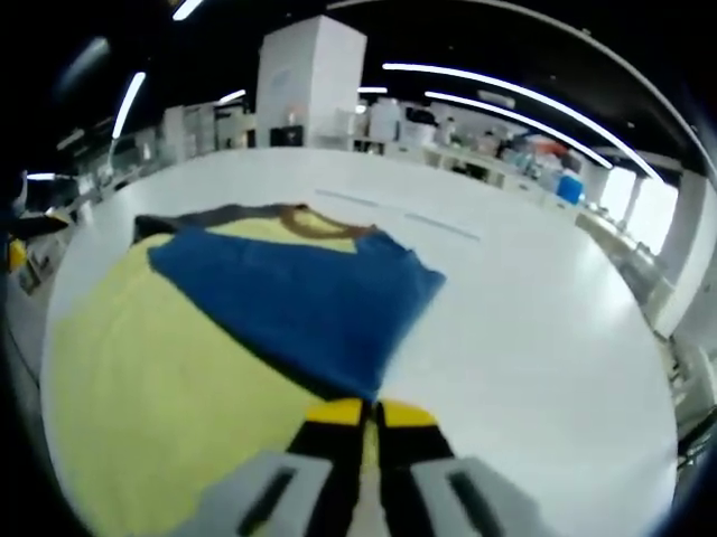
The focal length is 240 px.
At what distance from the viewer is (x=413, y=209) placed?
11.40 inches

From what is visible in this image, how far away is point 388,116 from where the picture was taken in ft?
5.96

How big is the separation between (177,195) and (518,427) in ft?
2.08

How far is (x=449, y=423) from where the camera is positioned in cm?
10.4

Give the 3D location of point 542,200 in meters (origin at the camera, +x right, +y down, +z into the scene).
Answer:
(1.553, -0.770, 1.548)

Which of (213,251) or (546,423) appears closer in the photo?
(546,423)

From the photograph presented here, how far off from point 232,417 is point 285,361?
0.143 feet

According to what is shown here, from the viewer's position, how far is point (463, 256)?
0.22 meters

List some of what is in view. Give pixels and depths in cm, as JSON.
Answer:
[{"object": "blue sleeve", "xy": [301, 302], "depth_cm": 14.8}]

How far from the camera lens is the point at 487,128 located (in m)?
3.83

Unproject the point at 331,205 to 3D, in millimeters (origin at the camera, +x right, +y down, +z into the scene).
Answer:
(-44, -105, 285)

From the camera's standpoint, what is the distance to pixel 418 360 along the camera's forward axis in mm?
132

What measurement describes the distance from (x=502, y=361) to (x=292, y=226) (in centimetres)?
21.9

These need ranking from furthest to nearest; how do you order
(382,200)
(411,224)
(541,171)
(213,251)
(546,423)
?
(541,171), (382,200), (411,224), (213,251), (546,423)

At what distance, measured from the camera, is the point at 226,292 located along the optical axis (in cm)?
15.0

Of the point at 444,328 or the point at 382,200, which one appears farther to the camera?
the point at 382,200

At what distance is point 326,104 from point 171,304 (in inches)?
107.02

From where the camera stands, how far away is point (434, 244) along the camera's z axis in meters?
0.23
